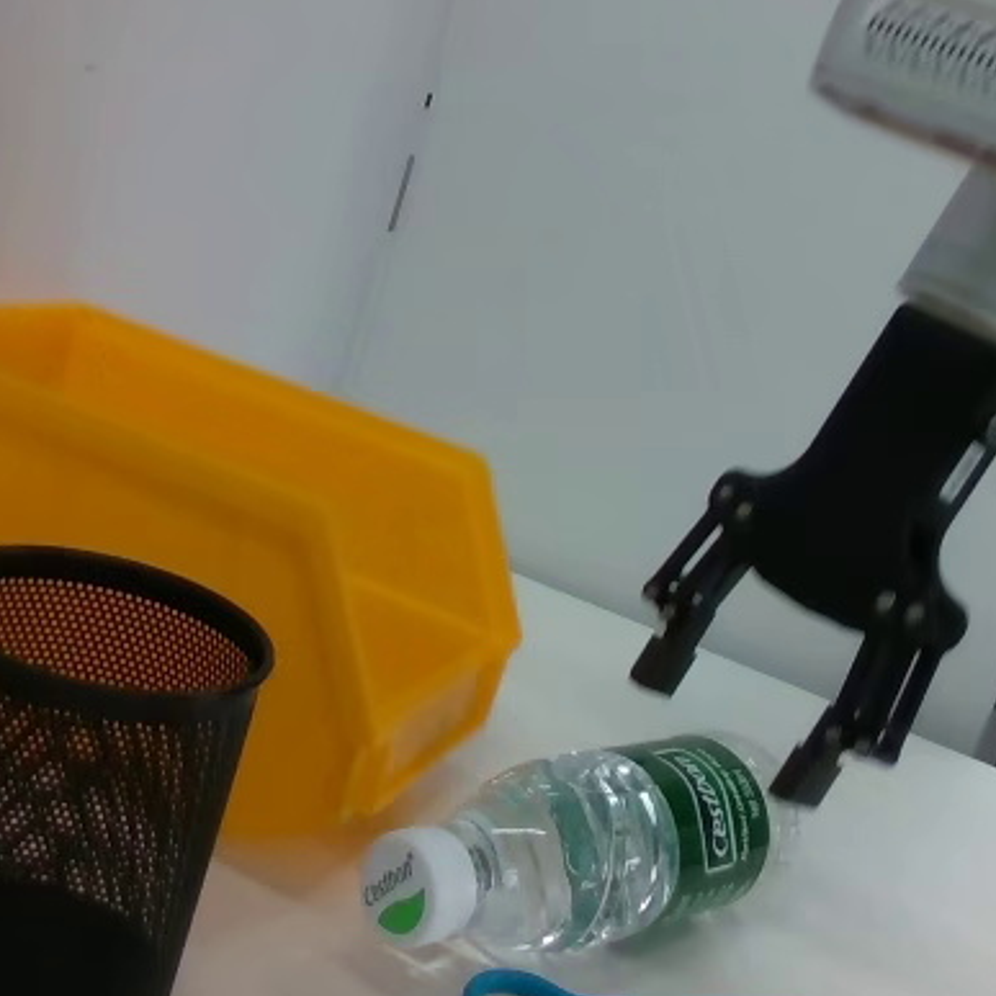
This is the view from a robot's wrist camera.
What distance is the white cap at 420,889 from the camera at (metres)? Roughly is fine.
The camera is 0.43 m from the white cap at 420,889.
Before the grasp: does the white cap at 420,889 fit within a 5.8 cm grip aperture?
Yep
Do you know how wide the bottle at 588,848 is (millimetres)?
Maybe 57 mm.
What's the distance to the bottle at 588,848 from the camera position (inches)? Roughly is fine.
I'd say 19 in.
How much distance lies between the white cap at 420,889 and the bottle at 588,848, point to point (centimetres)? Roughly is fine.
It's about 6 cm.
